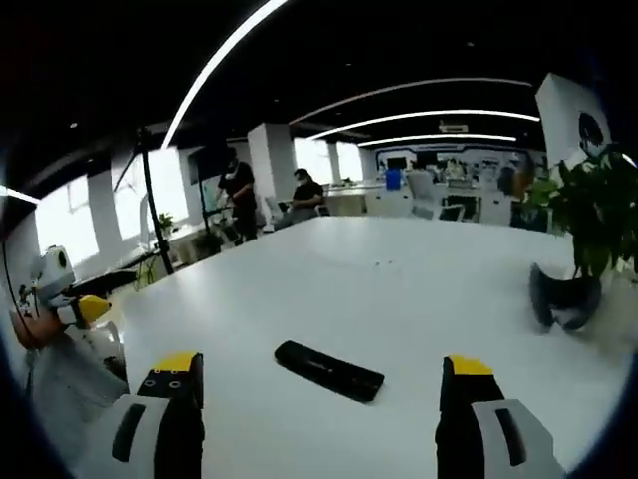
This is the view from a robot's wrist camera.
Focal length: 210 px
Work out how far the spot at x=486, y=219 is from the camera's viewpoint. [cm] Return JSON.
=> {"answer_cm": 177.4}
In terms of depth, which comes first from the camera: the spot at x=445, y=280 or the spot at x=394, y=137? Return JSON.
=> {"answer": "spot at x=445, y=280"}
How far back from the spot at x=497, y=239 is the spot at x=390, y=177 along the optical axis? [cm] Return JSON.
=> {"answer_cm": 241.0}
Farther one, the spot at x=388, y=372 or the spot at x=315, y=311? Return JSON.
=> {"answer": "spot at x=315, y=311"}
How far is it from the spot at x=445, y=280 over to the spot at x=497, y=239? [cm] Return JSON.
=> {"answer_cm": 39.7}
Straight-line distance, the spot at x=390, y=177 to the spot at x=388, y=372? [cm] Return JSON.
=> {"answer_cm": 319.9}
